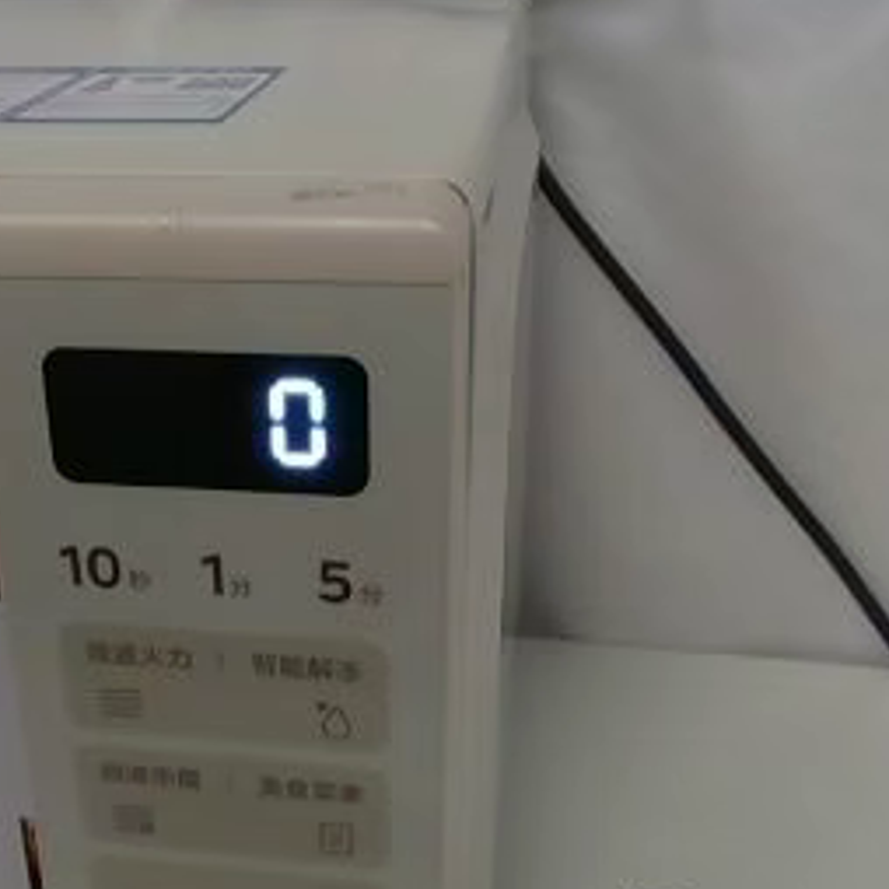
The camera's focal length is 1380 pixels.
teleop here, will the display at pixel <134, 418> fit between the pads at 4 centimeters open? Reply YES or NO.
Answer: YES
